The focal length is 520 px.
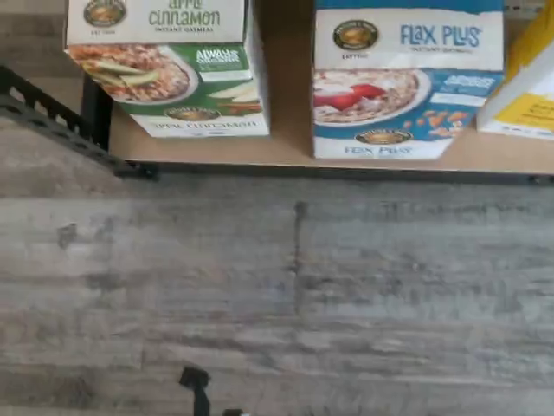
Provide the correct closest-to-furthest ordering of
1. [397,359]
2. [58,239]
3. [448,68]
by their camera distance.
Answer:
[448,68], [397,359], [58,239]

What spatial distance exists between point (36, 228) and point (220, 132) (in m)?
0.281

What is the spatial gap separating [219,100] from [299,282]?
254mm

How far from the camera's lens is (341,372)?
597 mm

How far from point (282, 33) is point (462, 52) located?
264mm

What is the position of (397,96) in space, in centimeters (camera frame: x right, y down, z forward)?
(8.3, -8.8, 38.3)

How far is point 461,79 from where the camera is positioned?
1.138 ft

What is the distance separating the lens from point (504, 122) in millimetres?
494

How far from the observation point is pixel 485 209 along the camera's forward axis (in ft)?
1.985

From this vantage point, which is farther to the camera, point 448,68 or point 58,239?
point 58,239

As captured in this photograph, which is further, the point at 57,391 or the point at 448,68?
the point at 57,391

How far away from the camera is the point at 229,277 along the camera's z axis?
24.30 inches

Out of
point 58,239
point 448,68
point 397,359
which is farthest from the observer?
point 58,239

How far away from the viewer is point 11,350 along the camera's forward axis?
629 mm

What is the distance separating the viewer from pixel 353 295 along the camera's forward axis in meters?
0.604

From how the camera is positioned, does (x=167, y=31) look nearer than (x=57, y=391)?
Yes

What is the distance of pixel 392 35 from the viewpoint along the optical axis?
34.3 centimetres

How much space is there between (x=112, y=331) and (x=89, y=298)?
0.049 meters

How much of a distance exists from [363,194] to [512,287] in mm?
196

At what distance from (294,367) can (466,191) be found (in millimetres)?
284

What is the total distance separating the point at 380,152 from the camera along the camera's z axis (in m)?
0.496

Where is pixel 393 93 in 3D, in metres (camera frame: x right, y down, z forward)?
(0.078, -0.089, 0.376)

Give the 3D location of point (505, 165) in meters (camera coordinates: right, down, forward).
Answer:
(0.224, -0.052, 0.534)
